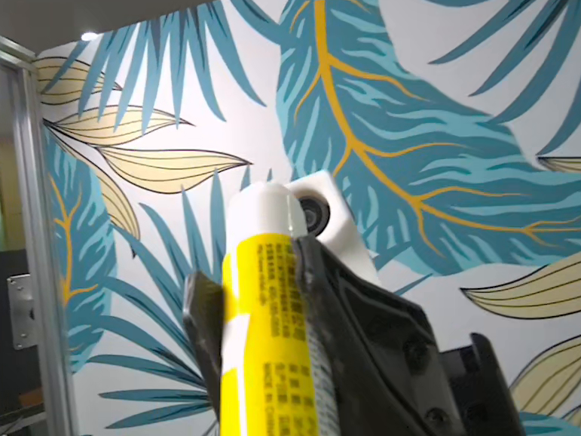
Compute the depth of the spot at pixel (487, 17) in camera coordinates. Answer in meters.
Along the camera's viewing axis, the spot at pixel (487, 17) is 0.595 m out.
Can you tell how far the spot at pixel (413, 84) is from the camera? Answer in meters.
The distance from the camera to the spot at pixel (413, 84) is 0.604 m.
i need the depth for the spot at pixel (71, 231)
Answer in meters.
In this image, the depth of the spot at pixel (71, 231) is roughly 0.676 m.
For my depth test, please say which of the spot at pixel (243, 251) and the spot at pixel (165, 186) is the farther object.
Out of the spot at pixel (243, 251) and the spot at pixel (165, 186), the one further from the camera is the spot at pixel (165, 186).
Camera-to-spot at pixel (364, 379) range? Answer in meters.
From the viewpoint of this photo, the spot at pixel (364, 379) is 0.117 m away.
